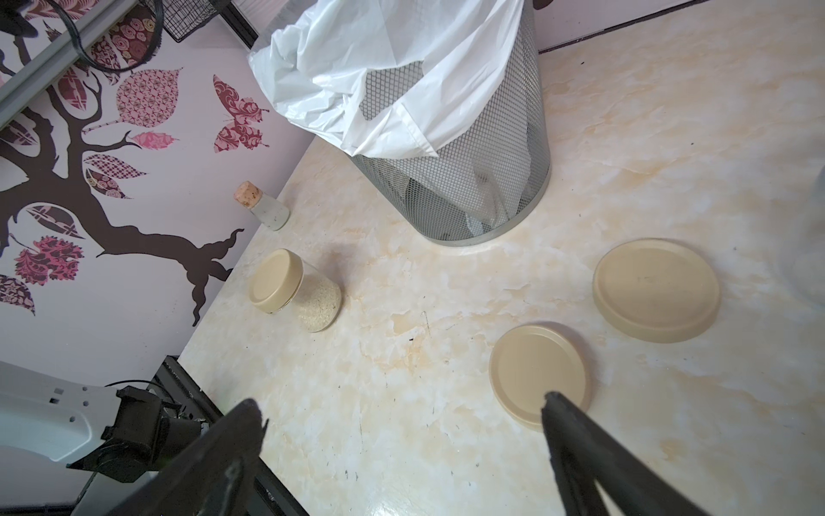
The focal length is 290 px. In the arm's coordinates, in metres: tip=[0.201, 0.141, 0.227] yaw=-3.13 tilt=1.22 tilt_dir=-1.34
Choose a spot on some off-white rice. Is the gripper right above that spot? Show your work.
Off-white rice: pixel (319, 308)
Going straight down, the gripper lands at: (539, 471)
Offset right in the picture ≈ -0.245 m
Offset up in the picture ≈ 0.186 m
Picture right, in the arm's axes = (cos(yaw), sin(yaw)) = (cos(-3.13), sin(-3.13)) = (-1.000, -0.012)
Picture up, in the arm's axes = (-sin(yaw), cos(yaw)) = (0.012, -1.000)
Move = offset right × picture right + offset up × picture up = -0.245 × (-1.000, -0.012) + 0.186 × (0.012, -1.000) = (0.247, -0.183) m
New position = tip + move = (0.201, 0.141) + (0.247, -0.183) = (0.448, -0.042) m
Distance to move = √(0.247² + (-0.183)²) = 0.307 m
Lined up (within 0.02 m)? 0.307 ≥ 0.02, so no
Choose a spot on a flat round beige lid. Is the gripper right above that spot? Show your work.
Flat round beige lid: pixel (537, 375)
Going straight down, the gripper lands at: (539, 471)
Offset right in the picture ≈ 0.021 m
Offset up in the picture ≈ 0.065 m
Picture right, in the arm's axes = (cos(yaw), sin(yaw)) = (cos(-3.13), sin(-3.13)) = (-1.000, -0.012)
Picture up, in the arm's axes = (-sin(yaw), cos(yaw)) = (0.012, -1.000)
Move = offset right × picture right + offset up × picture up = 0.021 × (-1.000, -0.012) + 0.065 × (0.012, -1.000) = (-0.020, -0.065) m
New position = tip + move = (0.201, 0.141) + (-0.020, -0.065) = (0.181, 0.076) m
Distance to move = √((-0.020)² + (-0.065)²) = 0.068 m
Lined up (within 0.02 m)? 0.068 ≥ 0.02, so no
